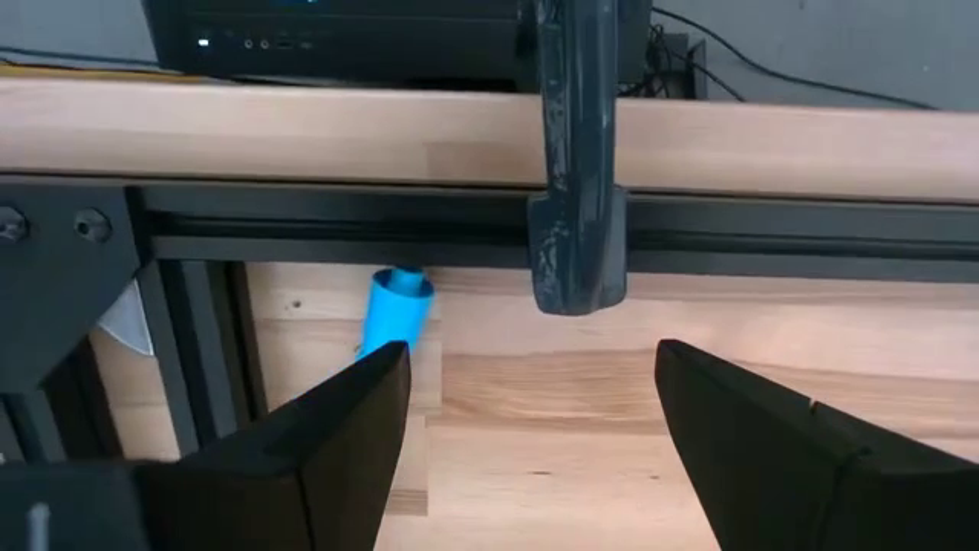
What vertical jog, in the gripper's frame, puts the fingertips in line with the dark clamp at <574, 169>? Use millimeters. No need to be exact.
Up: 41 mm.
